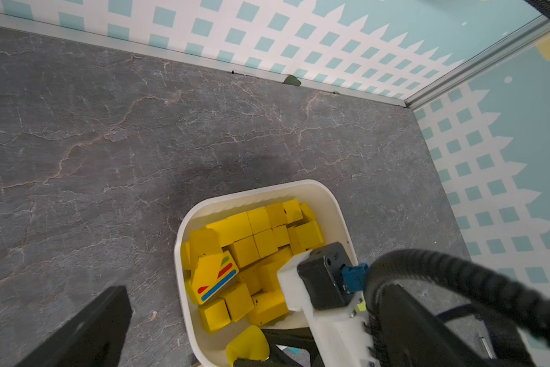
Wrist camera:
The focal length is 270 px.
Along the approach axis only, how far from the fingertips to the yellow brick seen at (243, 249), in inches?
I'd say 7.3 in.
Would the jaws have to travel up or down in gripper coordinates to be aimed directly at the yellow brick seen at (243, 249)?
Go down.
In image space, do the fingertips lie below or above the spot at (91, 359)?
The fingertips appear above the spot at (91, 359) in the image.
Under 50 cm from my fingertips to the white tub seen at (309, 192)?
yes
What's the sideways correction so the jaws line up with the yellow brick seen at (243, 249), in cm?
1.2 cm left, roughly.
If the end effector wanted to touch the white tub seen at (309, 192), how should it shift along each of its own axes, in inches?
You'd move 3.3 in right, 5.5 in down and 10.6 in forward.
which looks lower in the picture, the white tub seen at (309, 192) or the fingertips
In the picture, the fingertips appear lower than the white tub seen at (309, 192).
